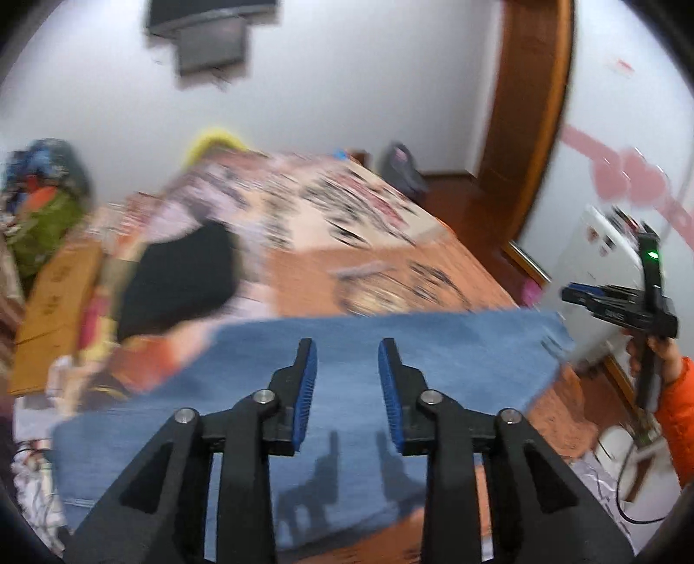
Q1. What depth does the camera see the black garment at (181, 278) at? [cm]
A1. 37.7 centimeters.

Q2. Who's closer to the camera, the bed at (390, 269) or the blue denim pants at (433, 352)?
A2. The blue denim pants.

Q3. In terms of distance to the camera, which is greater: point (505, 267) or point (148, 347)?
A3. Point (505, 267).

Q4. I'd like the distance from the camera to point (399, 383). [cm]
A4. 8.5 centimeters.

